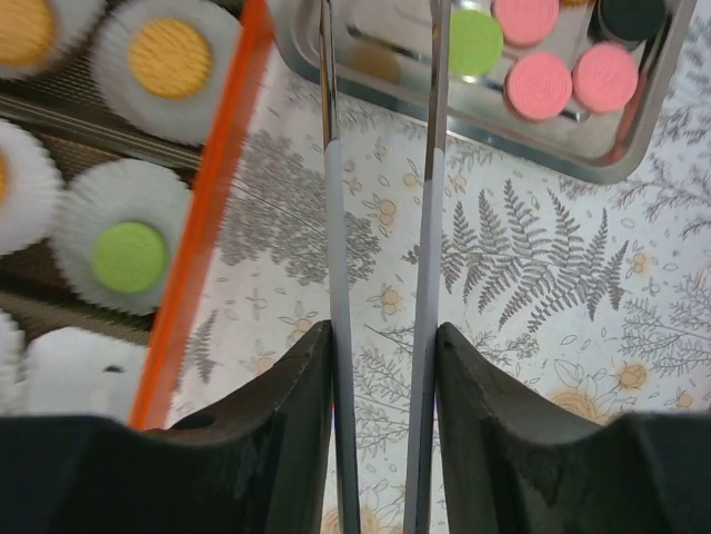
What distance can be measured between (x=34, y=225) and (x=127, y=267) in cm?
5.9

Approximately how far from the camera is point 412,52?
319mm

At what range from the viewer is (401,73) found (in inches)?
12.54

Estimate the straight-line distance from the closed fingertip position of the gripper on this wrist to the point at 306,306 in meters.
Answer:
0.180

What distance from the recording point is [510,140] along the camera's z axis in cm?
31.5

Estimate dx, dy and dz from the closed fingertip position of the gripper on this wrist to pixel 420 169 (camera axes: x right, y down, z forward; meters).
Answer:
(0.035, -0.085, 0.172)

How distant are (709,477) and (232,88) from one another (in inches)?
10.75

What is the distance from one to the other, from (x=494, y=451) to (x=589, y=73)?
32.4cm

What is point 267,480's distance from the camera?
6.7cm

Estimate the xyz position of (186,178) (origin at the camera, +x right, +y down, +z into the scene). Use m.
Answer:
(-0.101, -0.053, 0.297)

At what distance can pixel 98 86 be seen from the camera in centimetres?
30.1

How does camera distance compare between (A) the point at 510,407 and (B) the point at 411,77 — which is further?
(B) the point at 411,77

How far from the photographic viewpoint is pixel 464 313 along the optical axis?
32.5 centimetres

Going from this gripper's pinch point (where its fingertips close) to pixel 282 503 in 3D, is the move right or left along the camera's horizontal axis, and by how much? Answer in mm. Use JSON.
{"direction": "left", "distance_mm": 21}

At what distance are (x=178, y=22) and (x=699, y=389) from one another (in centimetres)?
43.0

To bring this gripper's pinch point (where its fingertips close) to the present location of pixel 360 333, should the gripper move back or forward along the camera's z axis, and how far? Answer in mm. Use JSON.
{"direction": "forward", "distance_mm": 176}

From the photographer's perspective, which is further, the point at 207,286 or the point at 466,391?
the point at 207,286

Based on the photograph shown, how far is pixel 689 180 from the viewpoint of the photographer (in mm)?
324

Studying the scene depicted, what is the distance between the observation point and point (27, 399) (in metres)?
0.320

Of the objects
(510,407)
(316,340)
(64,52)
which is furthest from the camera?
(64,52)

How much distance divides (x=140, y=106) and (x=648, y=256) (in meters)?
0.353

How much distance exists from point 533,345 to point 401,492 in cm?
13.7

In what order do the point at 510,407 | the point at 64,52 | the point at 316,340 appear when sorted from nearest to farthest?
the point at 510,407
the point at 316,340
the point at 64,52

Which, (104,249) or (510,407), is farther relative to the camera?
(104,249)

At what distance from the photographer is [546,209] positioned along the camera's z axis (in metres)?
0.323

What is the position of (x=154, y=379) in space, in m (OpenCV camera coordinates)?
(-0.111, 0.063, 0.275)

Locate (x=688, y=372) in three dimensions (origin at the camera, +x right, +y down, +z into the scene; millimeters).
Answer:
(241, 76, 328)
